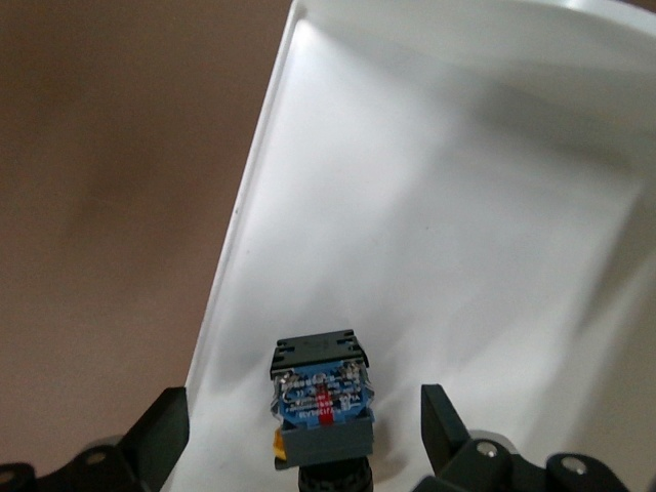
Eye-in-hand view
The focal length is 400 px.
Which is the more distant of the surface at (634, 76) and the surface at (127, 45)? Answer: the surface at (127, 45)
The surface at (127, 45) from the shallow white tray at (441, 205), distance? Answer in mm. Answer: about 154 millimeters
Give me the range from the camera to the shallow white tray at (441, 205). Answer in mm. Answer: about 174 millimeters
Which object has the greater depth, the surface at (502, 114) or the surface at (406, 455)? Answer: the surface at (406, 455)
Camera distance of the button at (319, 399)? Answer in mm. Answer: about 152 millimeters
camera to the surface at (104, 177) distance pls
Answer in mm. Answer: about 182 millimeters
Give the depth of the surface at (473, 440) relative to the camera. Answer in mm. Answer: about 110 millimeters
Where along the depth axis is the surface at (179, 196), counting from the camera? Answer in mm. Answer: about 184 millimeters
